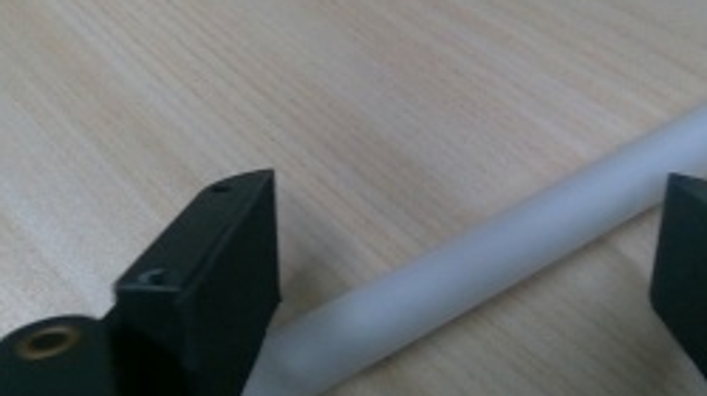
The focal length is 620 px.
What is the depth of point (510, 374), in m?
0.099
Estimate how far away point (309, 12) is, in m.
0.135
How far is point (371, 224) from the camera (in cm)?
11.1
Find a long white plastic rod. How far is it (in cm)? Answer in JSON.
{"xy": [360, 329], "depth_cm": 9.6}
